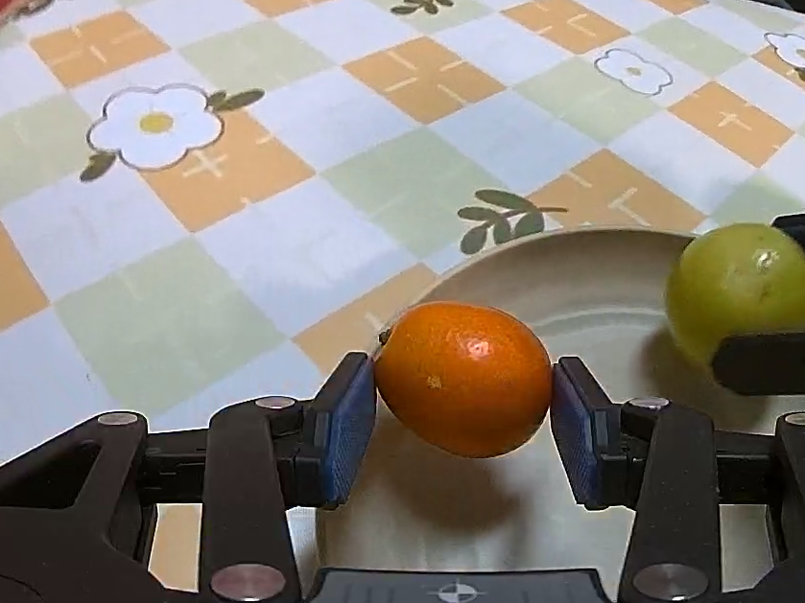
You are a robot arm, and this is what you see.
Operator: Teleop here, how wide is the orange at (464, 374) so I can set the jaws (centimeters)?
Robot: Roughly 3.8 centimeters
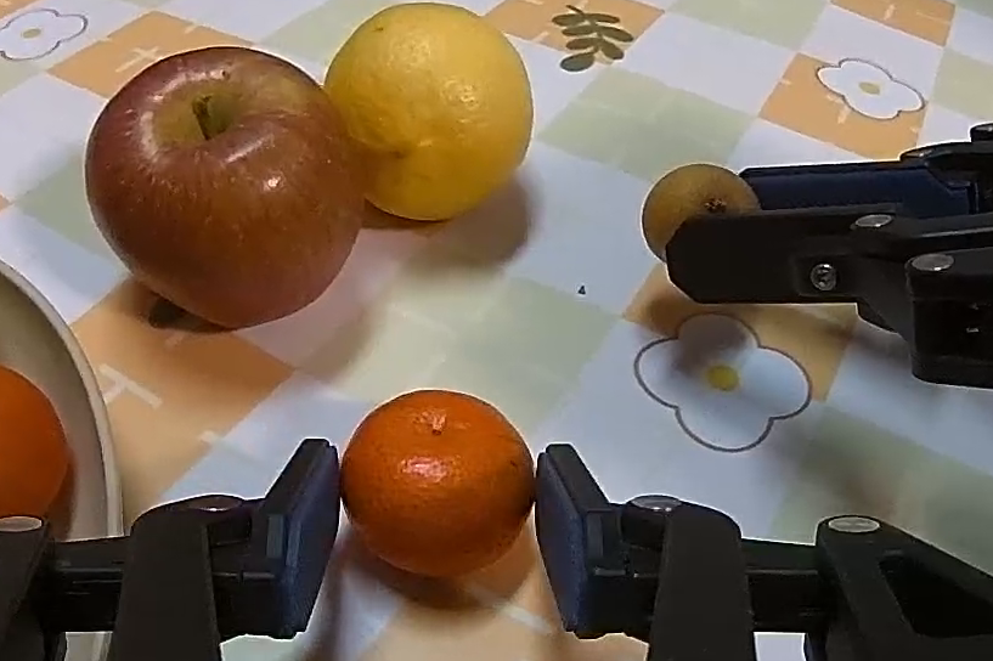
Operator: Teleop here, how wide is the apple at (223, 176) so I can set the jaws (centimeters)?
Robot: Roughly 5.6 centimeters
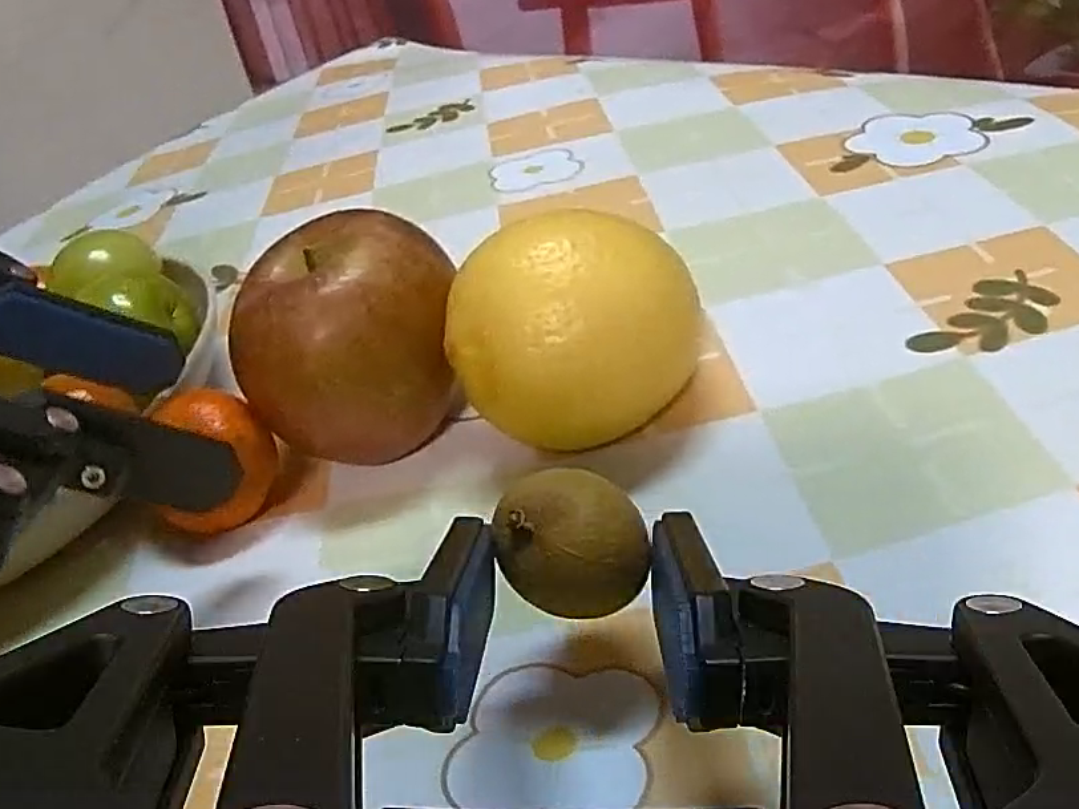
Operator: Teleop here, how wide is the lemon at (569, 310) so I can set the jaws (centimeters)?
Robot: Roughly 5.8 centimeters
